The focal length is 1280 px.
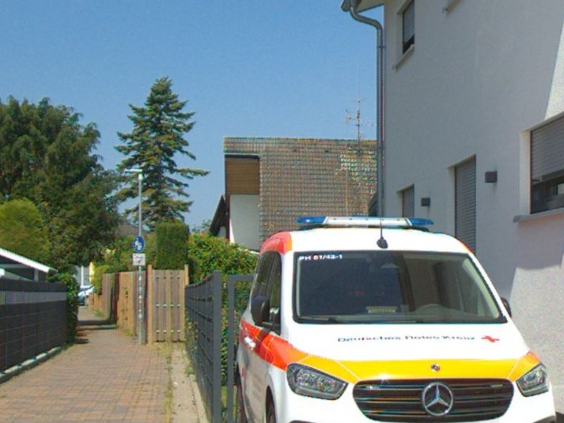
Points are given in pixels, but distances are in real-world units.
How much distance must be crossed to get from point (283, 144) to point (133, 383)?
4197cm

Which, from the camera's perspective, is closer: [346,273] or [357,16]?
[346,273]

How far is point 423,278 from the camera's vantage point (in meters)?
10.1

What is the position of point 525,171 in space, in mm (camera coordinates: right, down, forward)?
(2273, -364, 11804)

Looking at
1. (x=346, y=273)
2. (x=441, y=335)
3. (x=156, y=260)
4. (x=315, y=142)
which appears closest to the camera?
(x=441, y=335)

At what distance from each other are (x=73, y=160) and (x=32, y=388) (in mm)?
26801

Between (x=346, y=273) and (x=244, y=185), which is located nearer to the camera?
(x=346, y=273)

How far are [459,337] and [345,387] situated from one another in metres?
0.81

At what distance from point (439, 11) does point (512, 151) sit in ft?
14.5

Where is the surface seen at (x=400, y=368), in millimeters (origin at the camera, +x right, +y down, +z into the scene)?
(705, 892, 7559)

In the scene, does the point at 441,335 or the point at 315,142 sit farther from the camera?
the point at 315,142

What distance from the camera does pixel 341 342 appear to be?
25.9 feet

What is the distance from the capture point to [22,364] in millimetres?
22987

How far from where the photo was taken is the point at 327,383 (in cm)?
783

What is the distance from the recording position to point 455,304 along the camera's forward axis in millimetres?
9931

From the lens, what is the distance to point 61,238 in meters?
38.0

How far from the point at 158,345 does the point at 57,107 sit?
16110 millimetres

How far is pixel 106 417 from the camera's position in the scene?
1450 centimetres

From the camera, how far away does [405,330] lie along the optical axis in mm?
8002

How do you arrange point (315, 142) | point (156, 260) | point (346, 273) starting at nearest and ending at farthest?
point (346, 273) < point (156, 260) < point (315, 142)

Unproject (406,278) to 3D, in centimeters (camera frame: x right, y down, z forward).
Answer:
(98, 50, 1003)

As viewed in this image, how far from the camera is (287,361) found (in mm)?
8059

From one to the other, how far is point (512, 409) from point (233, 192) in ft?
189
